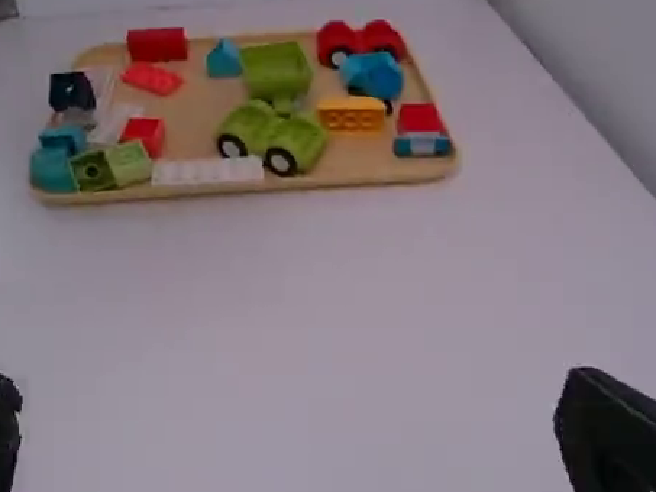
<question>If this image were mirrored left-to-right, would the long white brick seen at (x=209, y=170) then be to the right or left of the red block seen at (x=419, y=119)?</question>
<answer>right</answer>
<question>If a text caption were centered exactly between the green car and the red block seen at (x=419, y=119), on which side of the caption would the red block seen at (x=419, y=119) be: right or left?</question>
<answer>right</answer>
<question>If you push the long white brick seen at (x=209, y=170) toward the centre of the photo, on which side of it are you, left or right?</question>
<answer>left</answer>
